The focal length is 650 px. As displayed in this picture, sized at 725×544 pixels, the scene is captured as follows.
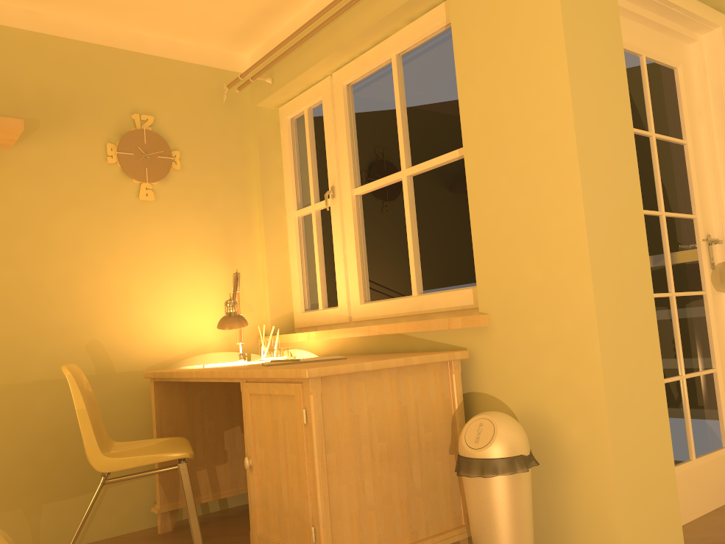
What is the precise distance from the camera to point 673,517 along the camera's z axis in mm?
2045

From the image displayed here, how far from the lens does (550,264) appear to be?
2.06 meters

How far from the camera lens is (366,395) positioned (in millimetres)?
2057

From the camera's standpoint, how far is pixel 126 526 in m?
2.96

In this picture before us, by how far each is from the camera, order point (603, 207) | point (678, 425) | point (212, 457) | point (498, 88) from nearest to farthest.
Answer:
point (603, 207) → point (498, 88) → point (678, 425) → point (212, 457)

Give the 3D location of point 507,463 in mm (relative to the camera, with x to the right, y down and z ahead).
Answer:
(420, 554, 1884)

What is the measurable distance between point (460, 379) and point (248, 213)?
67.9 inches

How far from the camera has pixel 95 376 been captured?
2.96 meters

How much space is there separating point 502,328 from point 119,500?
6.33 ft

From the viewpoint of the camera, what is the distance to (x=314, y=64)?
10.2 feet

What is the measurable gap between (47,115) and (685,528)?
3.15m

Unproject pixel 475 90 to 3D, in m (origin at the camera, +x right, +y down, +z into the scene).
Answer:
(0.40, -0.64, 2.30)

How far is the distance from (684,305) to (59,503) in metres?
2.76

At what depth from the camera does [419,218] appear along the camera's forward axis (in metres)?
2.76

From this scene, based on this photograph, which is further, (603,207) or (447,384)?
(447,384)

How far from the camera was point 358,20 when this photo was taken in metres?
2.85

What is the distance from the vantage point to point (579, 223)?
1972 millimetres

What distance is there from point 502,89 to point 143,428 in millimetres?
2188

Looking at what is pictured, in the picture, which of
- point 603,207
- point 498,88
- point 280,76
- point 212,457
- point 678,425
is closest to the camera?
point 603,207

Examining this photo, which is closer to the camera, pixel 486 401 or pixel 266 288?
pixel 486 401

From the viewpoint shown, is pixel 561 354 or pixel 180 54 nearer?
pixel 561 354

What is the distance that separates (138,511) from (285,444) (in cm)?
137

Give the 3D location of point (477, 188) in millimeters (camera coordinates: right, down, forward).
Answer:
(405, -293, 2301)
